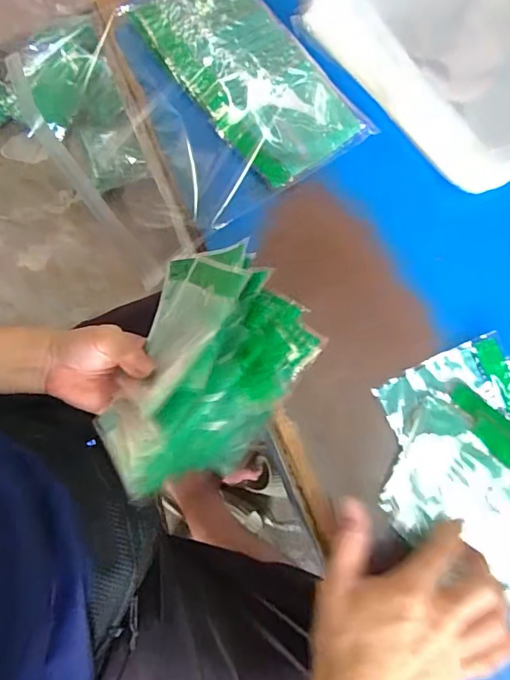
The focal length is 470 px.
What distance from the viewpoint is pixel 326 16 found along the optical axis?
529 mm

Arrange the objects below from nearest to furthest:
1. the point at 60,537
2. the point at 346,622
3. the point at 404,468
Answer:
the point at 346,622 → the point at 404,468 → the point at 60,537

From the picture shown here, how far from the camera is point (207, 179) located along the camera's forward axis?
1.508 ft

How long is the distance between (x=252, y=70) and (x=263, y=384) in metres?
0.357

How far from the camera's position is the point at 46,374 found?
16.83 inches

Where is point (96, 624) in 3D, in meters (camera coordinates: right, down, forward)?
(-0.150, 0.264, 0.479)

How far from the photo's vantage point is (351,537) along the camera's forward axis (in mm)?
368

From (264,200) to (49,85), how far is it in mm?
1154

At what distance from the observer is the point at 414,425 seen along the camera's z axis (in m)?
0.432

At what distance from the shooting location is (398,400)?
0.437 m

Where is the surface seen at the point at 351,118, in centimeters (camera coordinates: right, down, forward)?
(10.9, -25.3, 49.9)

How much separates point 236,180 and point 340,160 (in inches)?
4.69

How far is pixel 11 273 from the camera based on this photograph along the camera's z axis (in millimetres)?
1181

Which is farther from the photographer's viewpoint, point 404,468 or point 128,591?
point 128,591

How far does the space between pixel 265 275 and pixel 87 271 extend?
0.934 m

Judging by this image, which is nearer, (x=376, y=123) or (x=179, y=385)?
(x=179, y=385)

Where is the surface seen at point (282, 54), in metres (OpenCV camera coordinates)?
(0.031, -0.323, 0.487)

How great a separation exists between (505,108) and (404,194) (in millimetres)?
308

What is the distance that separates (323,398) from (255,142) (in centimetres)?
27.1

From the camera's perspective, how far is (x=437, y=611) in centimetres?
34.3

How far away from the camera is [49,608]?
0.451 metres

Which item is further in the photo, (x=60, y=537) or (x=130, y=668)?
(x=130, y=668)

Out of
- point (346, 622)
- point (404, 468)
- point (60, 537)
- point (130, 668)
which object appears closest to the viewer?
point (346, 622)
